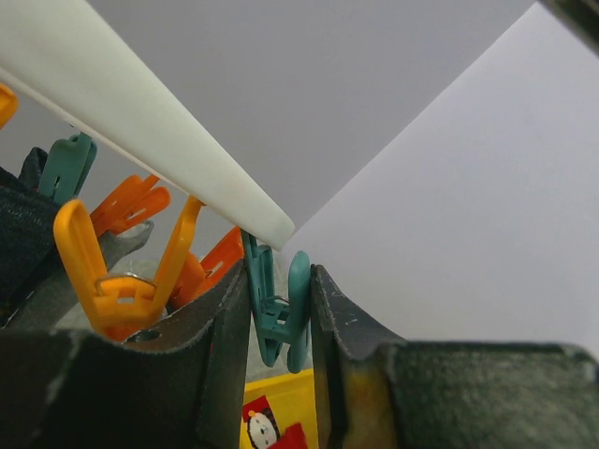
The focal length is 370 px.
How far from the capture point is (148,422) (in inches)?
2.02

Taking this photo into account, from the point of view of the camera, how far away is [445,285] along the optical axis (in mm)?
750

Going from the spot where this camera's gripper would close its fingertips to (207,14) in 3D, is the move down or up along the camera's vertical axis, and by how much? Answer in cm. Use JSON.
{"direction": "up", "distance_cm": 24.7}

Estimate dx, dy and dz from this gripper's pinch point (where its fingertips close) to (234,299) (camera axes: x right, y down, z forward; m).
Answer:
(-0.012, 0.003, -0.046)

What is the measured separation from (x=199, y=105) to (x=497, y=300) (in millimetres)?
628

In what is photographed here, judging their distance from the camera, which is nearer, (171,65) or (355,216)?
(171,65)

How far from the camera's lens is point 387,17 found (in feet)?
1.783

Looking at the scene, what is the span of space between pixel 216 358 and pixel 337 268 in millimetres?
834

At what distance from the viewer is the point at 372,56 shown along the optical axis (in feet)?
1.930

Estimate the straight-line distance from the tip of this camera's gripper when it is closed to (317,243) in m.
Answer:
0.788

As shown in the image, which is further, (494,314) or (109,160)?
(494,314)

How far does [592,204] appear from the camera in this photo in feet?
1.994

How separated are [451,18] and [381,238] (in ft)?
1.463

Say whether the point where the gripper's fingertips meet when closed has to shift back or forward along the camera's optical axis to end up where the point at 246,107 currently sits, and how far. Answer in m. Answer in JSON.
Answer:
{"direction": "forward", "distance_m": 0.379}

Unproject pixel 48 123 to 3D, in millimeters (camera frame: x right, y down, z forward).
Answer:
(-273, -113, 395)

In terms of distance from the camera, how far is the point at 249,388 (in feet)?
1.884

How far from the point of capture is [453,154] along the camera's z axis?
74.4cm

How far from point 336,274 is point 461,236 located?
12.03 inches

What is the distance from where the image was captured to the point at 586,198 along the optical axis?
61.3cm

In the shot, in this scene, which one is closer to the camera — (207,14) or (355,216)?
(207,14)

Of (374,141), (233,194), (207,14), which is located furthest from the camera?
(374,141)

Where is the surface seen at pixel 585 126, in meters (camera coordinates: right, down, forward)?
(0.488, -0.170, 0.615)

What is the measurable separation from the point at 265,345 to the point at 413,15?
23.58 inches

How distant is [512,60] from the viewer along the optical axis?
2.238 feet

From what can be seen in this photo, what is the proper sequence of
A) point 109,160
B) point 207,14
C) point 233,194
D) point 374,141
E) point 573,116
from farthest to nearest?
point 374,141, point 573,116, point 109,160, point 207,14, point 233,194

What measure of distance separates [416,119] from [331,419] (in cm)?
81.2

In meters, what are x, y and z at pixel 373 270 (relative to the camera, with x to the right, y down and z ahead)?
(0.175, 0.101, 0.844)
